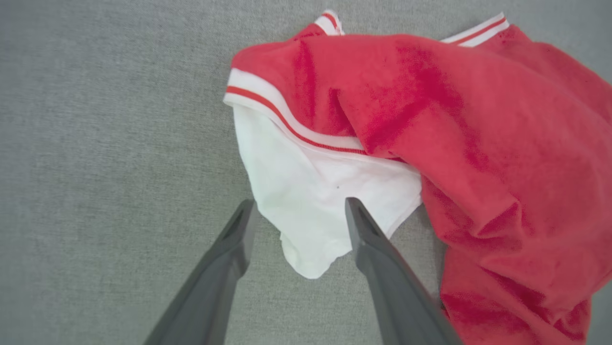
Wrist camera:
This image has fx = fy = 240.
Determine the distance from the spot at pixel [494, 189] to the spot at pixel [434, 235]. Give it in metres.
Answer: ~0.066 m
Given 0.3 m, is the spot at pixel [222, 206] nearer the camera than that? Reply YES or NO.
Answer: YES
i need the depth for the spot at pixel [434, 235]
Give it in metres.
Answer: ~0.178 m
Order the spot at pixel [494, 189] and the spot at pixel [322, 320] by distance to the camera: which is closest?
Answer: the spot at pixel [494, 189]
Does the spot at pixel [216, 184] fall at a range of less than 0.08 m from the camera? Reply YES or NO.
Answer: NO
depth check: the spot at pixel [543, 126] beyond the spot at pixel [83, 125]? Reply YES or NO.
Answer: NO
